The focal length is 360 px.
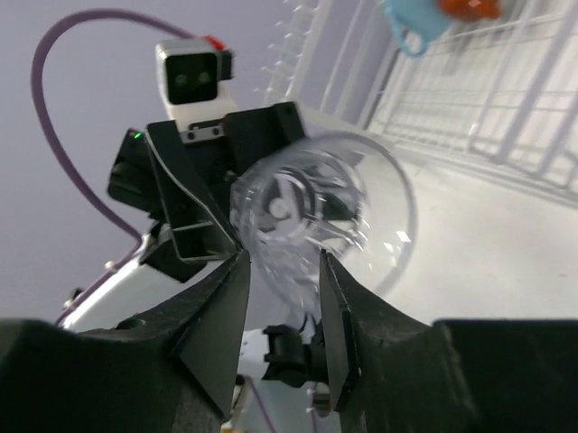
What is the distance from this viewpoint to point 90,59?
2.034 feet

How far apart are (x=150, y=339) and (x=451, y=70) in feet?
2.069

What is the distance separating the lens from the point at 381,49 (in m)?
0.672

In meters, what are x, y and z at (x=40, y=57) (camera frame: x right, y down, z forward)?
(-0.439, -0.271, 0.602)

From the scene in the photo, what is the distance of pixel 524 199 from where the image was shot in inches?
15.62

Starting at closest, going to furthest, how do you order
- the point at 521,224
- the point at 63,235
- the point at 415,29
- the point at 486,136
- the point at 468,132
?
the point at 521,224
the point at 486,136
the point at 468,132
the point at 415,29
the point at 63,235

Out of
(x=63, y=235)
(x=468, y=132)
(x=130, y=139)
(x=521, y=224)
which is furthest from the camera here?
(x=63, y=235)

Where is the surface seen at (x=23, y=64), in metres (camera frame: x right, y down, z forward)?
(-0.469, -0.258, 0.602)

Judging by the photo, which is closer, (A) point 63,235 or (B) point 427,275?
(B) point 427,275

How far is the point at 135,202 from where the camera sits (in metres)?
0.327

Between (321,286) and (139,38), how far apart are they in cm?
66.5

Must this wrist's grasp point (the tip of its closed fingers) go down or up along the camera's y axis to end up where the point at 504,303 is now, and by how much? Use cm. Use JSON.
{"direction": "down", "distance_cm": 7.9}

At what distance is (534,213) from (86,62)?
0.725 metres

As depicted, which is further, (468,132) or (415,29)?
(415,29)

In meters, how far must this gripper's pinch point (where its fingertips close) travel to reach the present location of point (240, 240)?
0.053

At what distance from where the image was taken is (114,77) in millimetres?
637

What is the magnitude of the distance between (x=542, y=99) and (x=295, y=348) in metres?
0.486

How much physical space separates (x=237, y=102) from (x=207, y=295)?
26.65 inches

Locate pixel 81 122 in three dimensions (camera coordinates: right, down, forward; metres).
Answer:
(-0.397, -0.172, 0.650)

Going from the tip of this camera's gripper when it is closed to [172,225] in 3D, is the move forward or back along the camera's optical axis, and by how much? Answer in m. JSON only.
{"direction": "forward", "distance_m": 0.098}

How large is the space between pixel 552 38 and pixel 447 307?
349 mm

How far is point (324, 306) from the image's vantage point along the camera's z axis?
12.5 cm

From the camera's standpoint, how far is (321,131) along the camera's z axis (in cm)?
77.4

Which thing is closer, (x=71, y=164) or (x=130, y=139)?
(x=130, y=139)

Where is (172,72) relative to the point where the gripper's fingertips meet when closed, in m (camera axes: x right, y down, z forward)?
(-0.085, -0.123, 0.109)

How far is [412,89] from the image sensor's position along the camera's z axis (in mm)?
652

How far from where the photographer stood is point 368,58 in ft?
2.211
